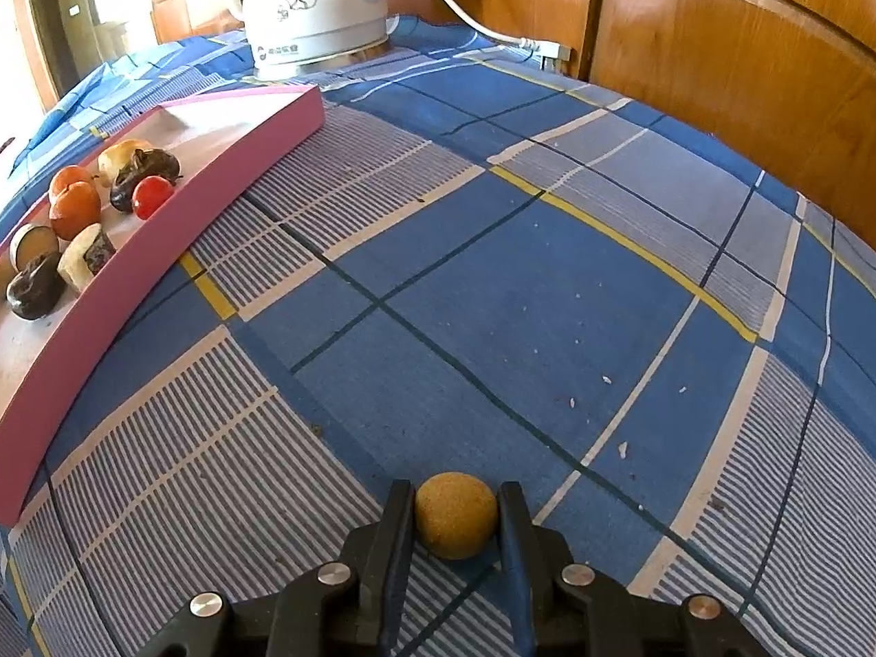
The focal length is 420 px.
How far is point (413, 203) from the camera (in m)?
0.197
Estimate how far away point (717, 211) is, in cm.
21.1
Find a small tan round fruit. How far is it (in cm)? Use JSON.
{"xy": [454, 504], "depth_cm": 10.7}
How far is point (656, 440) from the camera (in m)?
0.136
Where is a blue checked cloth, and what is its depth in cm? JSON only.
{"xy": [504, 272], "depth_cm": 17.4}
